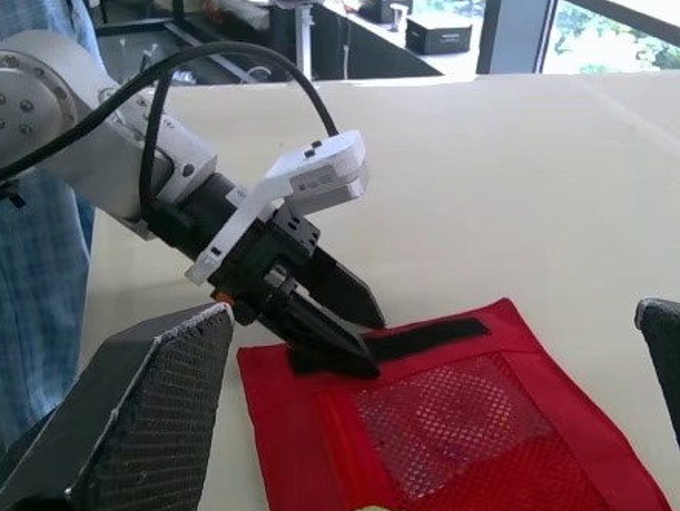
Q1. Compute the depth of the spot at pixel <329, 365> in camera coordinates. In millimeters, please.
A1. 339

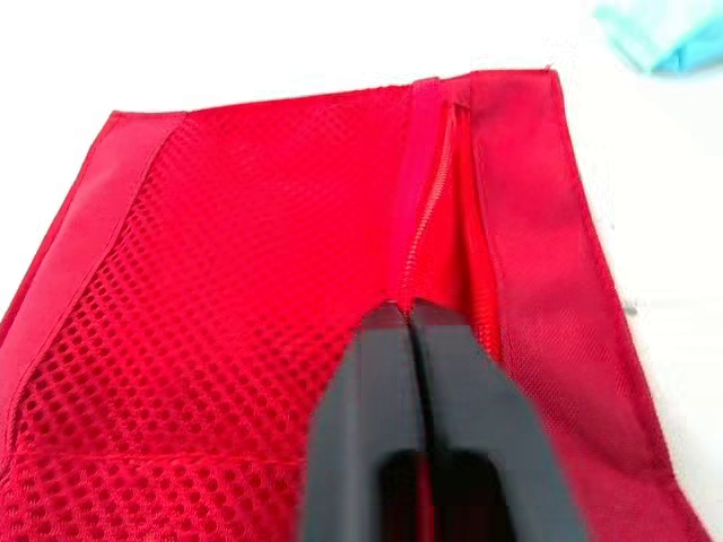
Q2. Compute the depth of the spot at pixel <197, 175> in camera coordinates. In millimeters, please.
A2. 165

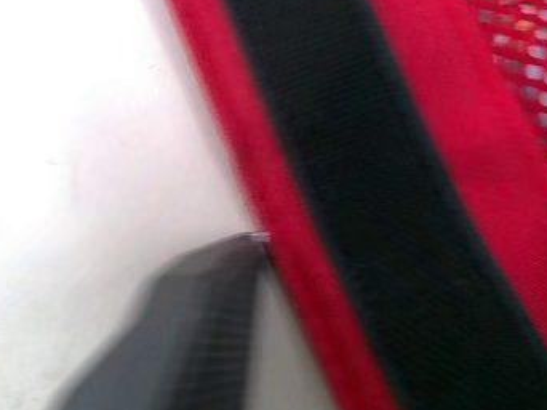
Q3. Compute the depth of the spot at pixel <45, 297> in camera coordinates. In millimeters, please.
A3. 106

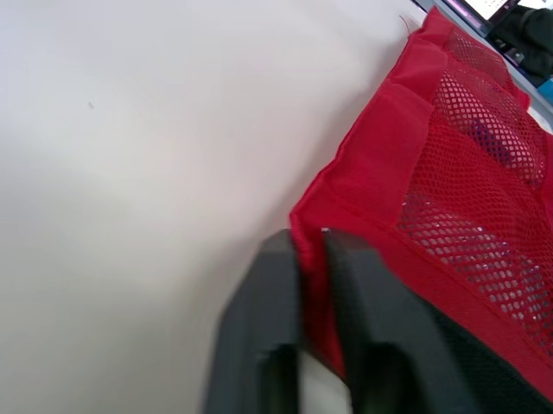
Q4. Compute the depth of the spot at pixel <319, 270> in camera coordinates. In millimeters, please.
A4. 86

